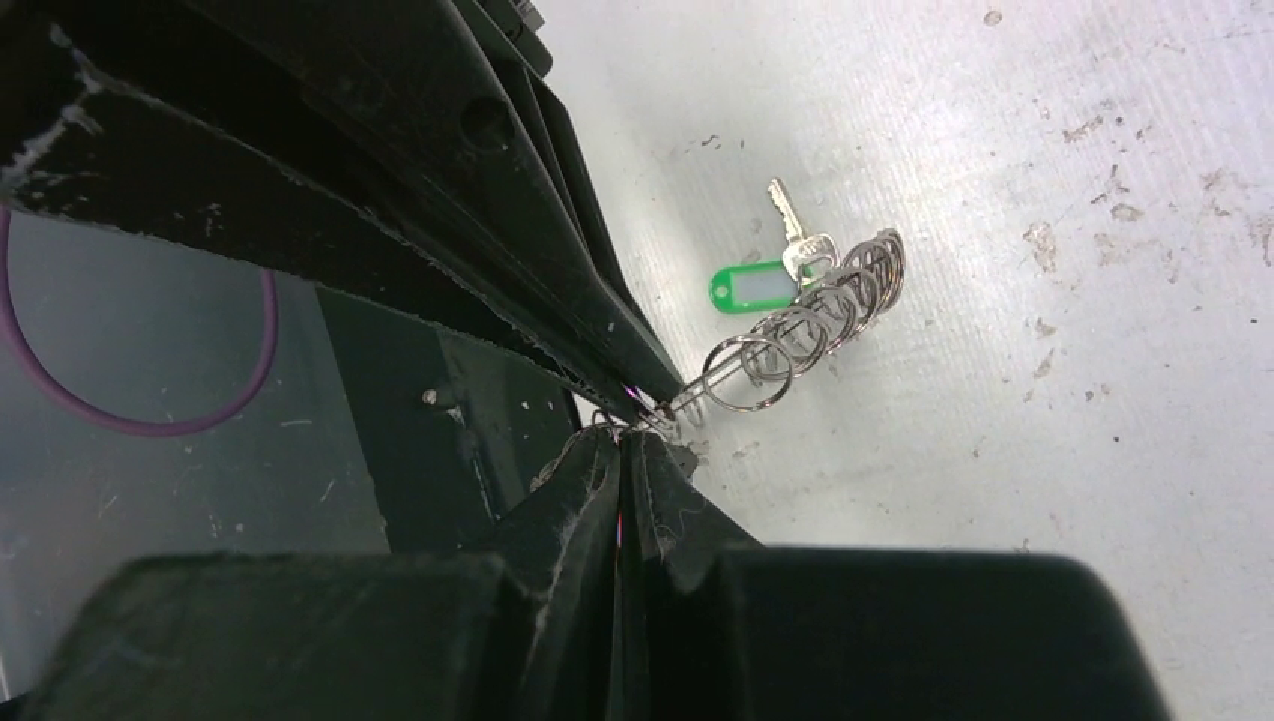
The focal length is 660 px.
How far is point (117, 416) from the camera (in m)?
0.438
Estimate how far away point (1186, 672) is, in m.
0.261
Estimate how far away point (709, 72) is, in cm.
31.7
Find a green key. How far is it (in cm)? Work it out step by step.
Position in the image: (754, 286)
Endpoints: (709, 293), (794, 282)
Span in the image = √((794 − 709)² + (293 − 282)²) = 86 px
Actual span ≈ 4.0 cm
Distance = focal length × actual span ÷ span in the image = 660 × 4.0 ÷ 86 = 30.7 cm
